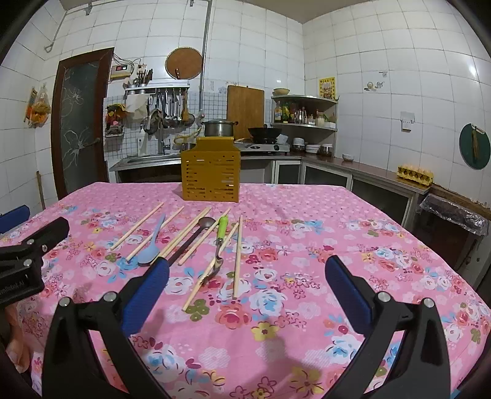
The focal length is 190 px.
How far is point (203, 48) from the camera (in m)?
1.38
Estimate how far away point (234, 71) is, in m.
1.62
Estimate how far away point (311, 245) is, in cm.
29.7
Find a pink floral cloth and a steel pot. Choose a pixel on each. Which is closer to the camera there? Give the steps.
Pink floral cloth: pixel (287, 340), depth ≈ 13.9 cm
Steel pot: pixel (215, 128), depth ≈ 140.6 cm
Compare the depths: 13.9 < 140.6
Closer to the camera: pink floral cloth
